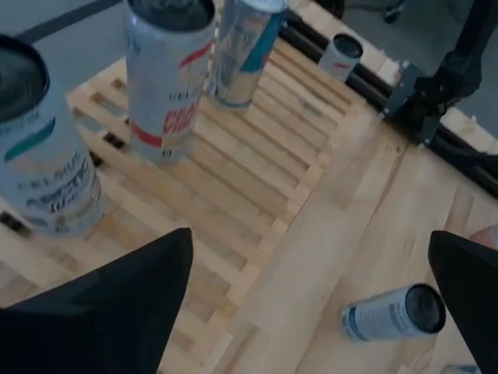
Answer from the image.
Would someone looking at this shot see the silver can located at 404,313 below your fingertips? Yes
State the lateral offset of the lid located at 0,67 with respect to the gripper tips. Left 14.5 cm
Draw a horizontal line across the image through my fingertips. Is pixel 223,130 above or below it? Above
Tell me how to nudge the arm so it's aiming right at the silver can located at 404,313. Right 11.4 cm; down 19.4 cm
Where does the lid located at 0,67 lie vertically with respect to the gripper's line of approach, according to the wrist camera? Up 5.6 cm
